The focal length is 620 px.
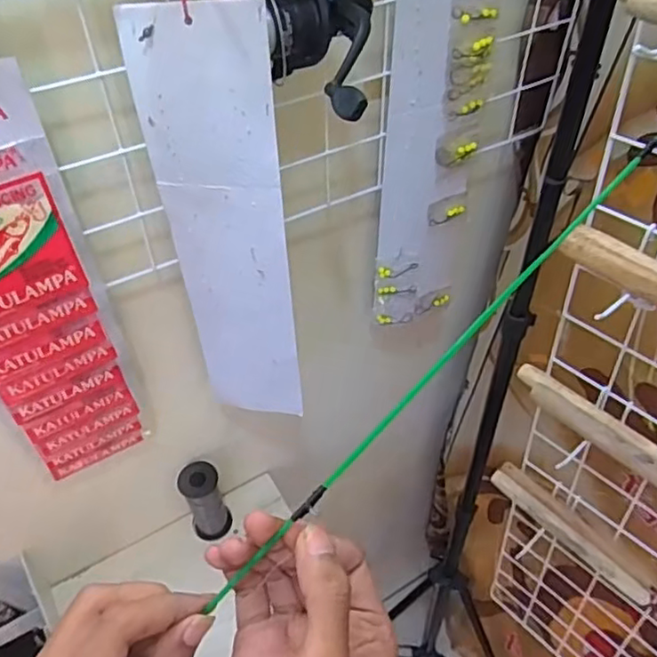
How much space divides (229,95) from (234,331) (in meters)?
0.23

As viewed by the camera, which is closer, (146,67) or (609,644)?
(146,67)

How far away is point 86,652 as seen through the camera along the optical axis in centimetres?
25.1

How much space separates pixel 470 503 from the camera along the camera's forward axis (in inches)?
33.88

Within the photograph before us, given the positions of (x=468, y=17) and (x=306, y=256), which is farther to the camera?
(x=306, y=256)

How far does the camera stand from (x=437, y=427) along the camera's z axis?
1.11 m

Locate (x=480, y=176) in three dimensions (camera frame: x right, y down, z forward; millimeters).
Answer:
(178, -179, 730)

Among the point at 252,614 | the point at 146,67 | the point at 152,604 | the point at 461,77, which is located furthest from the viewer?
the point at 461,77

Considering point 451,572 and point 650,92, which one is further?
point 451,572

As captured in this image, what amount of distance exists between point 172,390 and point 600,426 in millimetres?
428

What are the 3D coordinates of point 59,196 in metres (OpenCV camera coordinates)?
(-0.198, -0.097, 0.444)

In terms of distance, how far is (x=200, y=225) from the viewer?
19.87 inches

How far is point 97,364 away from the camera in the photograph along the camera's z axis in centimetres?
55.1

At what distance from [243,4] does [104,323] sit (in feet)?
0.92

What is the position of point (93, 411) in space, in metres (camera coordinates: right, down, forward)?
(-0.227, 0.080, 0.591)

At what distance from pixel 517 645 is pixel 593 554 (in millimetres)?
658

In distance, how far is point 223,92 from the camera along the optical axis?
426mm

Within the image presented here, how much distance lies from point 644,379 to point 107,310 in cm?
56.6

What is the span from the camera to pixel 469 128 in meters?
0.60

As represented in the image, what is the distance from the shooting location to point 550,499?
707mm

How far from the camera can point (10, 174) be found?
1.361 feet

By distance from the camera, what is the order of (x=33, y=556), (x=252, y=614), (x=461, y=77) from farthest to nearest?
(x=33, y=556) > (x=461, y=77) > (x=252, y=614)

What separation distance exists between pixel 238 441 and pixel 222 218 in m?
0.38
